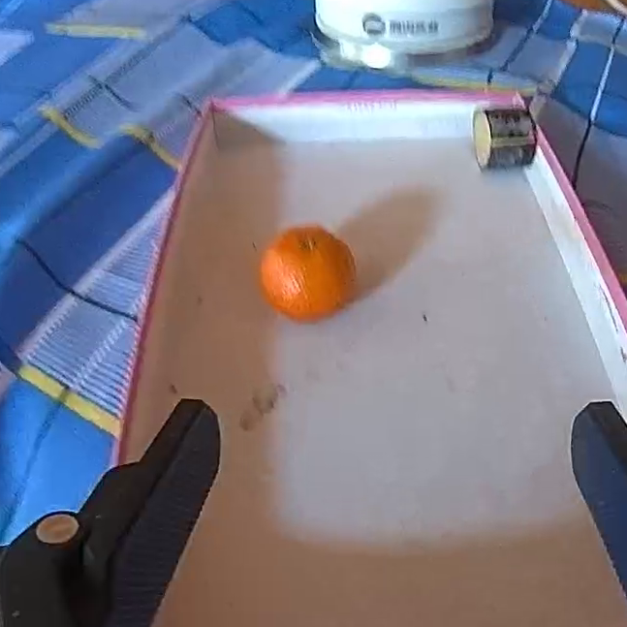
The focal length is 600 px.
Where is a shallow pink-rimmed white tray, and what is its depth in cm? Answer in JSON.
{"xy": [395, 532], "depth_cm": 18.3}
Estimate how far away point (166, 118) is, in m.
0.351
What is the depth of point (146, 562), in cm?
7.2
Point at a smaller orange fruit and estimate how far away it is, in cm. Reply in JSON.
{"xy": [303, 269], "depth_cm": 22.8}
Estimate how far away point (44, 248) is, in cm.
25.8
